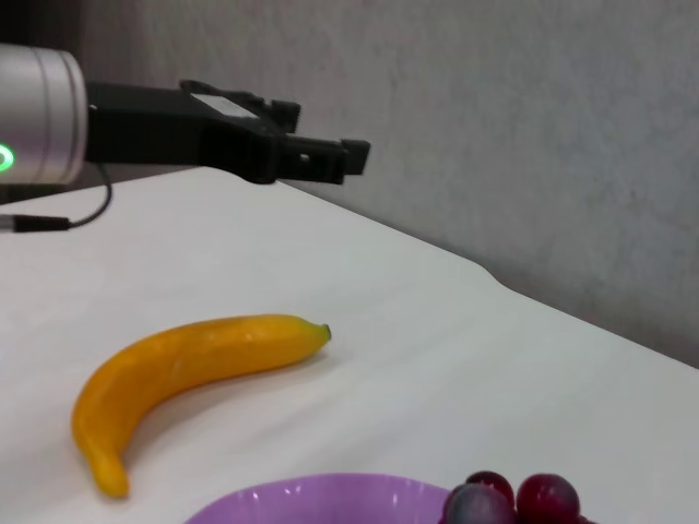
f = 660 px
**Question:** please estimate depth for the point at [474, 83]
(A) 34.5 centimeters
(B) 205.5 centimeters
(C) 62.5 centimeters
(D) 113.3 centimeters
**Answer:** C

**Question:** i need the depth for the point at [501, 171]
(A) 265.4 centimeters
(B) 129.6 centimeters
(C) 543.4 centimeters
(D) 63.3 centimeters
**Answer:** D

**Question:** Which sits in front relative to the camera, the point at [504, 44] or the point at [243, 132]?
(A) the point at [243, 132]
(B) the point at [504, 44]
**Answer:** A

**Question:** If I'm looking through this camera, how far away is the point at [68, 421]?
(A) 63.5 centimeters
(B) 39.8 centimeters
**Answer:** B

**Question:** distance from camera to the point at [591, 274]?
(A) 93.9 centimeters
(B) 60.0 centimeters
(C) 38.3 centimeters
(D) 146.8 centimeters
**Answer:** B

